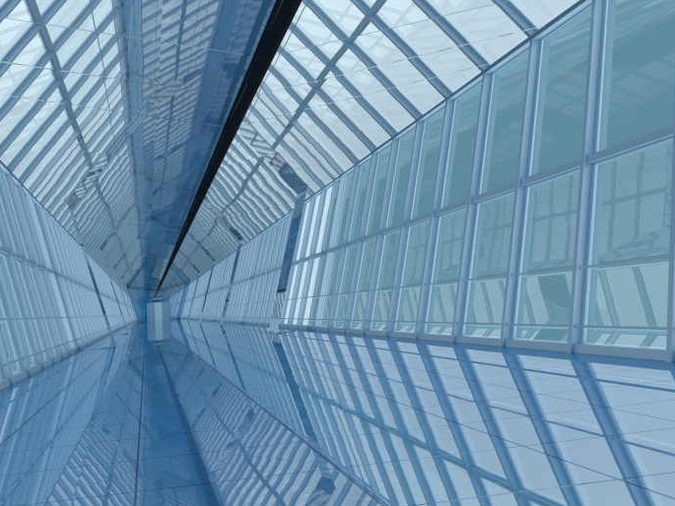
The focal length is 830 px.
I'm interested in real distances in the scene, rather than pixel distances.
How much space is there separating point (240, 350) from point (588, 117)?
9030 mm

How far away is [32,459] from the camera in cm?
580

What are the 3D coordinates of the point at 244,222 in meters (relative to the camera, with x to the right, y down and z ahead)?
(-3.80, -1.22, 35.12)

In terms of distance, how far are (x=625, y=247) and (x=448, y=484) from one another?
35.6 metres

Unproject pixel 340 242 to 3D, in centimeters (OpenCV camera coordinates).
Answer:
(12, -55, 4037)

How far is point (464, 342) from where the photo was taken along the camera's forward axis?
14134 millimetres

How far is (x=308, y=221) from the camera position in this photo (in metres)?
26.9

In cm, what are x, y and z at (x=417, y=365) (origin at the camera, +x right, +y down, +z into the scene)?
(91, 124, 1060)

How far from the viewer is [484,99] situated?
1499 cm

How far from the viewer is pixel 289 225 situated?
36.4m

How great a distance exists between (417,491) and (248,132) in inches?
421

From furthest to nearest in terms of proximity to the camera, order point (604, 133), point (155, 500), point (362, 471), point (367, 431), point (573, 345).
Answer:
point (604, 133) > point (573, 345) > point (367, 431) > point (362, 471) > point (155, 500)

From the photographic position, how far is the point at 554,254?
34.8 meters

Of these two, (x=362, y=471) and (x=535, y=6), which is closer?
(x=362, y=471)

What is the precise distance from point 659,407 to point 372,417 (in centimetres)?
188

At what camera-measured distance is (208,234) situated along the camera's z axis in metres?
35.8

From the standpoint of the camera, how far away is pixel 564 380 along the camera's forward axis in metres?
7.86

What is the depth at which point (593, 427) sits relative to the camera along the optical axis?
211 inches

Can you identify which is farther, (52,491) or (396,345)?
(396,345)

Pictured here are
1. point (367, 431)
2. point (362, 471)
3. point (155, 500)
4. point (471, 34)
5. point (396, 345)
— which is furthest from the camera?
point (396, 345)

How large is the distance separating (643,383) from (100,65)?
7.09m

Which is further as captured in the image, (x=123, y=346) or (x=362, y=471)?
(x=123, y=346)

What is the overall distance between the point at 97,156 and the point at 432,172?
20033mm
